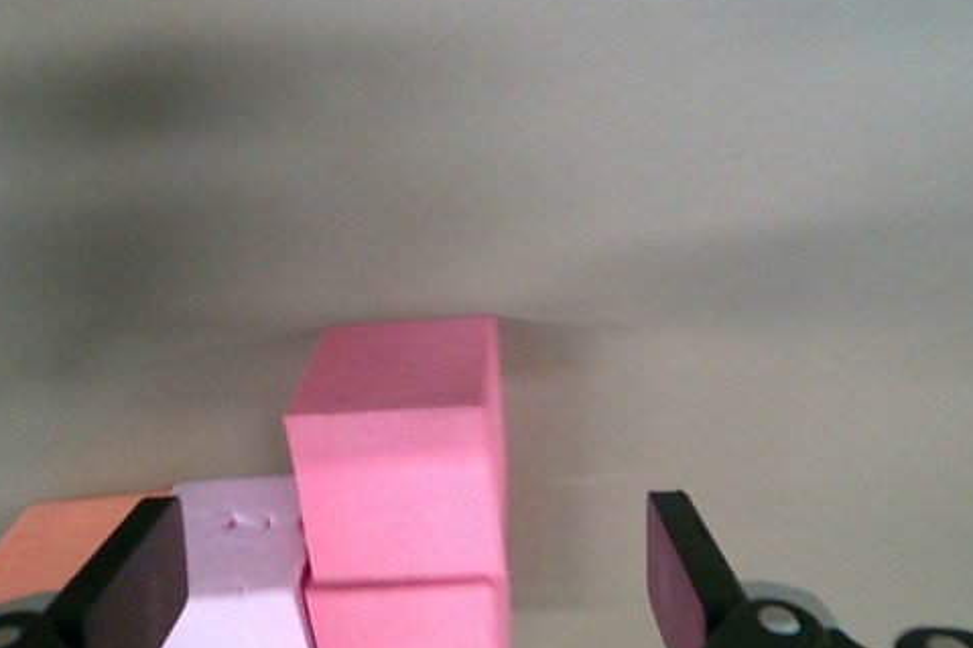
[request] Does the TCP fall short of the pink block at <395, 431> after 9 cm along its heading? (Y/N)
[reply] N
